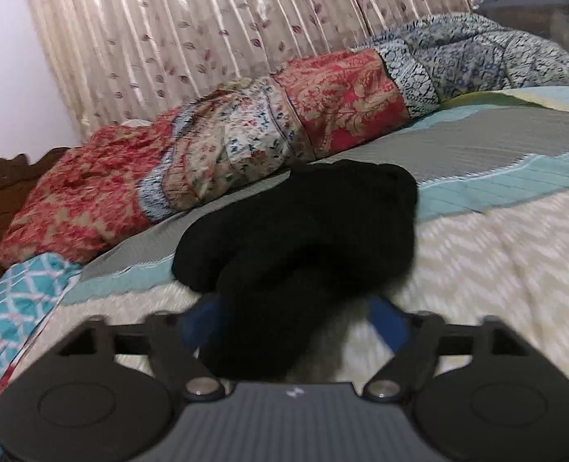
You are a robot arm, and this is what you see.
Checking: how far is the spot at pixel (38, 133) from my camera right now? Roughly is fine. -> 104 centimeters
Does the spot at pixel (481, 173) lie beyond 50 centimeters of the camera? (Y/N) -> N
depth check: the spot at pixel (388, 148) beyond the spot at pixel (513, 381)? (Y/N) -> Y
